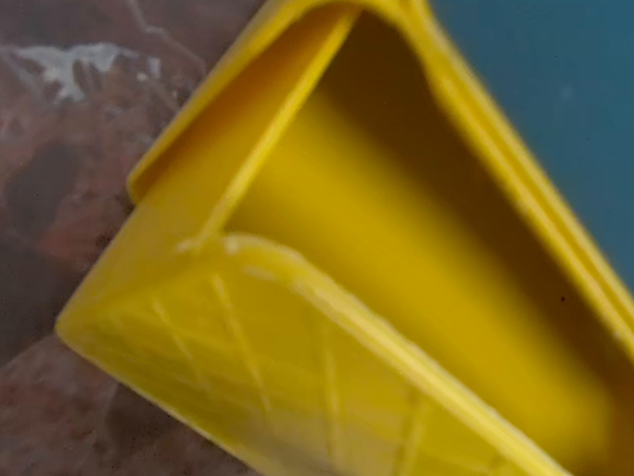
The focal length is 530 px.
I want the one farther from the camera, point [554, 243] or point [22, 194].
point [22, 194]
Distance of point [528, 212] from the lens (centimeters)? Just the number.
6.2
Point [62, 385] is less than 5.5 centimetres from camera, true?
no
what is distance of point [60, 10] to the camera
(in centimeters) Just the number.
11.1
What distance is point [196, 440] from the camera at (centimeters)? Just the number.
10.9
